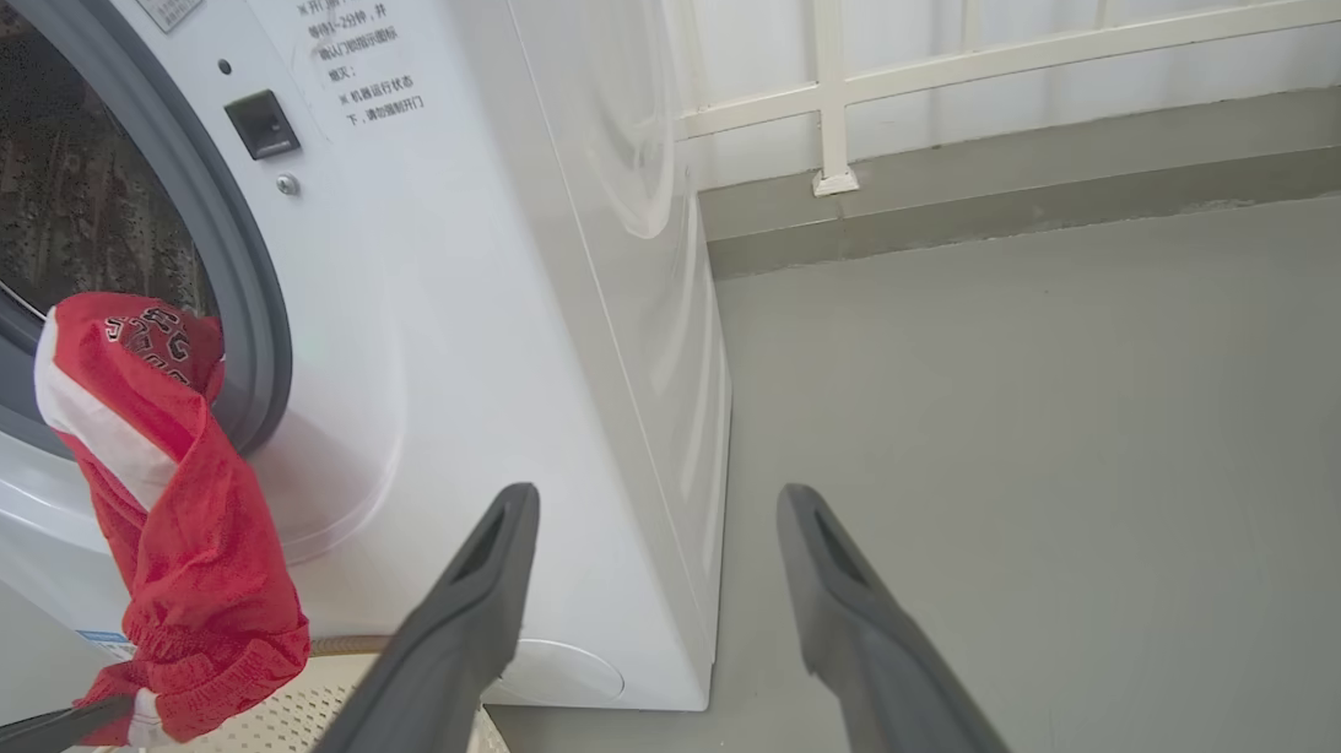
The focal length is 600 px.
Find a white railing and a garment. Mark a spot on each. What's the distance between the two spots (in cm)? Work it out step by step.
White railing: pixel (836, 75), depth: about 85.3 cm
Garment: pixel (173, 538), depth: about 29.2 cm
Difference across the image: about 74.6 cm
Depth difference = 85.3 - 29.2 = 56.1 cm
Distance = sqrt(difference across the image^2 + depth difference^2) = sqrt(74.6^2 + 56.1^2) = 93.3 cm
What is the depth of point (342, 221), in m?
0.24
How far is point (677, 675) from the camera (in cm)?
39.4
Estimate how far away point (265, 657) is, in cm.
31.5
